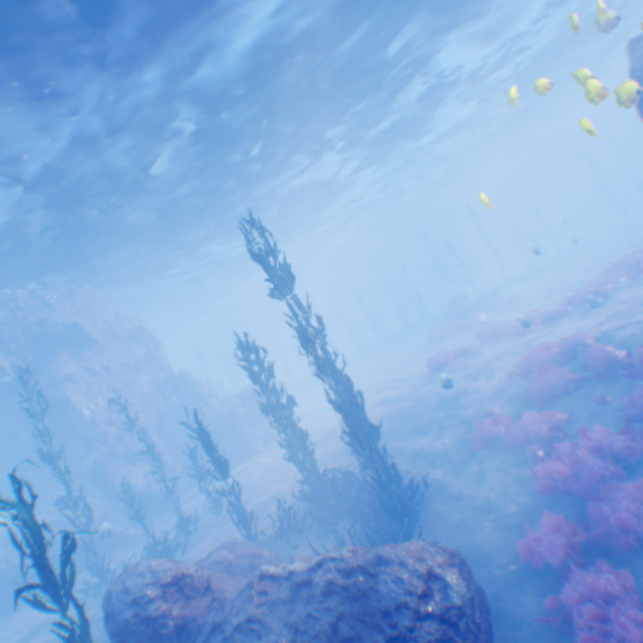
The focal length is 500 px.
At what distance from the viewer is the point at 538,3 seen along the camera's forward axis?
2299 centimetres

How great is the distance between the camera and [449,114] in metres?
33.0

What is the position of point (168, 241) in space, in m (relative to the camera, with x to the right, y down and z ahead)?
(-9.06, -4.75, 28.29)

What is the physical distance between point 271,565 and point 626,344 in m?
11.8

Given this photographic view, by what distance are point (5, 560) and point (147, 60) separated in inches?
730

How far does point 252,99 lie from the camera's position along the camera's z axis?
17732 millimetres

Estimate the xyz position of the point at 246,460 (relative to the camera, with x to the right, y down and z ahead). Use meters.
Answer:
(-3.91, 6.88, 25.49)

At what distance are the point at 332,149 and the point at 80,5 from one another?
61.3ft

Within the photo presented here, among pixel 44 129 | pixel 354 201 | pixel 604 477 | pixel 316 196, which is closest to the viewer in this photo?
pixel 604 477

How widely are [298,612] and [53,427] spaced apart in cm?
2062

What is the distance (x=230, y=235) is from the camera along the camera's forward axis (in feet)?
111

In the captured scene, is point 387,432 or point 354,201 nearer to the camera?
point 387,432

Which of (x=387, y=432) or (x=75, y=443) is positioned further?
(x=75, y=443)

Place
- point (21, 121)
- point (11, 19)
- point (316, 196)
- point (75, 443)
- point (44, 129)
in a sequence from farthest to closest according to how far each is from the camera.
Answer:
point (316, 196), point (75, 443), point (44, 129), point (21, 121), point (11, 19)

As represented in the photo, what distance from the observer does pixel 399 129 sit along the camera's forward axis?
3035 centimetres

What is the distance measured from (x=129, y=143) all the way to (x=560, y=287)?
2440 cm

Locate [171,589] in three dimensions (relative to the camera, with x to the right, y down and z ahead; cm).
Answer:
(-268, 464, 893)

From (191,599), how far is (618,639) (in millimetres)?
6707

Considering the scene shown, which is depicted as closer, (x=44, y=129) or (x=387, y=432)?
(x=44, y=129)

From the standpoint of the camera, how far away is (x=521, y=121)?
4730 cm

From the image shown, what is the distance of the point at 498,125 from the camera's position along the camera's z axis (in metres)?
44.0

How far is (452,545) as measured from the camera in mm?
11789

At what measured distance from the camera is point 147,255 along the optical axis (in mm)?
28854
